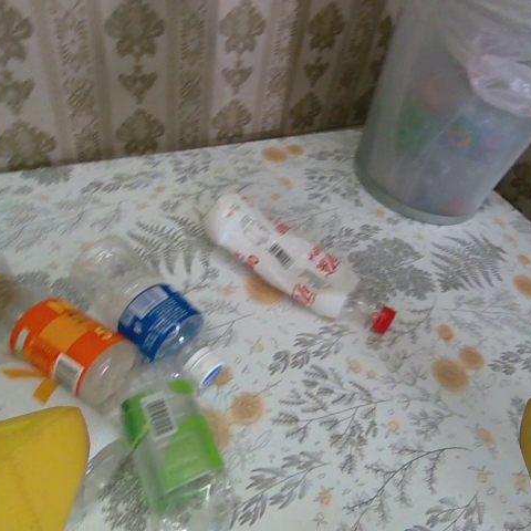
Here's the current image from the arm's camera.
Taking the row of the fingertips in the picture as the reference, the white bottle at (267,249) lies above it.
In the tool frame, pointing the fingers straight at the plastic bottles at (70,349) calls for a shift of 171 millimetres left and 126 millimetres down.
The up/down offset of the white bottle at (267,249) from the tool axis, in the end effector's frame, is 120 millimetres down.
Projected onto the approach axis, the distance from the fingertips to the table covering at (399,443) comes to 215 millimetres.
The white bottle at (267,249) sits 388 millimetres from the gripper's fingertips.
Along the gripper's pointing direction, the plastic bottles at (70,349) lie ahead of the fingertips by 194 millimetres.
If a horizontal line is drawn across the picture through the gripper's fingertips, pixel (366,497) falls below it.
